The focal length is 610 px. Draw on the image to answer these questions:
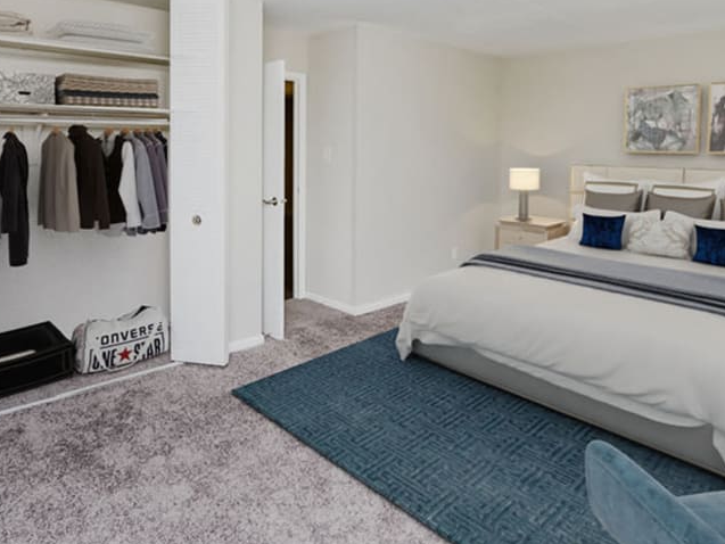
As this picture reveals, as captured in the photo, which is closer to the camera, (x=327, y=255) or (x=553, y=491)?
(x=553, y=491)

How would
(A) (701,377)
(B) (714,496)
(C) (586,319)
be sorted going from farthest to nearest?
1. (C) (586,319)
2. (A) (701,377)
3. (B) (714,496)

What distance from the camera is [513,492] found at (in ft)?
8.33

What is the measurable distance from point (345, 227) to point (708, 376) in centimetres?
327

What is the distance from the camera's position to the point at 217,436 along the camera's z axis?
10.4 feet

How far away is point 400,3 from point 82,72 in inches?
84.6

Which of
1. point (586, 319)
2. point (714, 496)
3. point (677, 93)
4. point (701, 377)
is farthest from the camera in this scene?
point (677, 93)

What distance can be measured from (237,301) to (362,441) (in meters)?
1.72

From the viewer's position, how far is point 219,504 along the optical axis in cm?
259

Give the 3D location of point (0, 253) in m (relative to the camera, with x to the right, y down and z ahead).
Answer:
(-2.20, -0.13, 3.96)

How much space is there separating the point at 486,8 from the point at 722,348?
2790mm

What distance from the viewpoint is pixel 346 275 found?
207 inches

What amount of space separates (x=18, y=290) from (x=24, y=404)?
0.85 metres

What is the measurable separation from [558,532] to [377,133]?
3.60 m

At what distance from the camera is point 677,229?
4.15 meters

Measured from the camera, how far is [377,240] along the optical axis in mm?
5292

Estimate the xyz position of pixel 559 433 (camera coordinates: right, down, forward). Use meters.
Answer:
(0.99, 0.80, 3.01)

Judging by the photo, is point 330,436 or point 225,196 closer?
point 330,436

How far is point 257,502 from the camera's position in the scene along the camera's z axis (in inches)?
102

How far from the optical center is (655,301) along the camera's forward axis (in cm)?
314

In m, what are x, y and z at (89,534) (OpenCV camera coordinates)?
(-1.00, 0.97, 2.44)

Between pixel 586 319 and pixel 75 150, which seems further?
pixel 75 150

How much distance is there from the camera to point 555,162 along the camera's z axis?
19.2 feet
